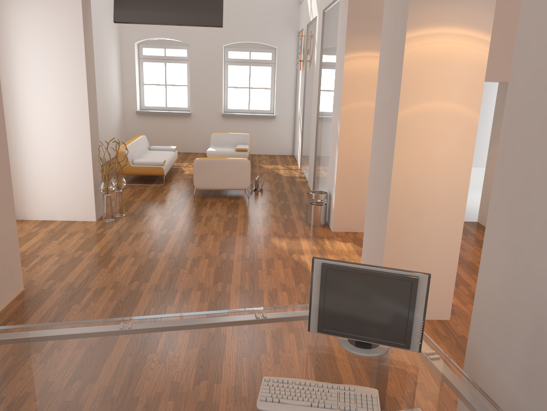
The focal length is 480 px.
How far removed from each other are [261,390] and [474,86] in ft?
9.21

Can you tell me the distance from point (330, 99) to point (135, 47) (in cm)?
665

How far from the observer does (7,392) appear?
1.84 meters

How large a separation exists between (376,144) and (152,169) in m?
5.22

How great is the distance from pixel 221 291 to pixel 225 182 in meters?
3.42

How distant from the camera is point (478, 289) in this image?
228 cm

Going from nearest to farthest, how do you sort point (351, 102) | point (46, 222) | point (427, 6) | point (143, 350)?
point (143, 350), point (427, 6), point (351, 102), point (46, 222)

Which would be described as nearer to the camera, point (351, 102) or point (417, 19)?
point (417, 19)

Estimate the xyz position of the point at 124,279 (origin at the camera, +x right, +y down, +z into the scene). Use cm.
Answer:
(-145, 72, 466)

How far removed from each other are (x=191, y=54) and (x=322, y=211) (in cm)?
683

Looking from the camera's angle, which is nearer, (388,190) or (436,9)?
(436,9)

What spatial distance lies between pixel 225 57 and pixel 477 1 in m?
9.19

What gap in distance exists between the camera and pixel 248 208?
7256 mm

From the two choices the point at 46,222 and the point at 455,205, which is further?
the point at 46,222

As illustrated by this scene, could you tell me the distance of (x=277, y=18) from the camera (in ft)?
37.4

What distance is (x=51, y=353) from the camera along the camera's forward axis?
6.93ft

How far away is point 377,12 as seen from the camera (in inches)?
221

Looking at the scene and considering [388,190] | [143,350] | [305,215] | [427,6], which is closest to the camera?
[143,350]

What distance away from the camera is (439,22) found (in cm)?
344

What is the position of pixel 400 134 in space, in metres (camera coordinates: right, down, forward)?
(0.97, -0.54, 3.64)

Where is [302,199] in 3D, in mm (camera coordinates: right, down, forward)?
(484, -107, 7942)

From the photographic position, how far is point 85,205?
20.8 feet

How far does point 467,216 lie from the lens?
10.4m
